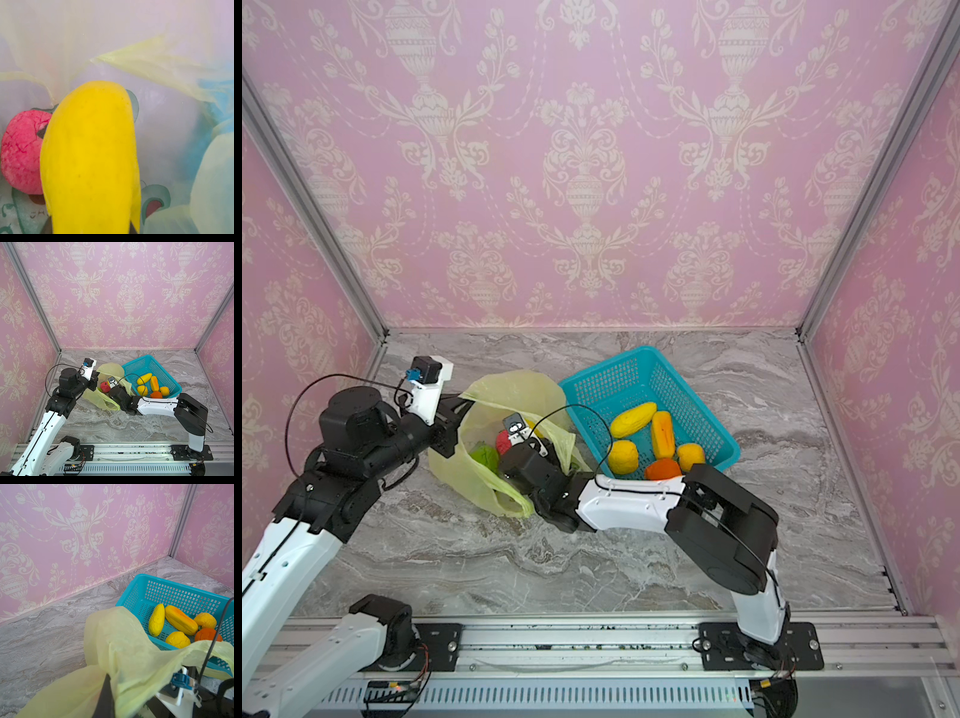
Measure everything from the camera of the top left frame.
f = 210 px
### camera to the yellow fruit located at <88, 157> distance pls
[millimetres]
78

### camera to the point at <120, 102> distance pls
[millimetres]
96

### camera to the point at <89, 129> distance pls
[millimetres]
82

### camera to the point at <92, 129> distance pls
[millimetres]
82

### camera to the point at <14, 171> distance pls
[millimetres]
160

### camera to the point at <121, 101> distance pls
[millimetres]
97

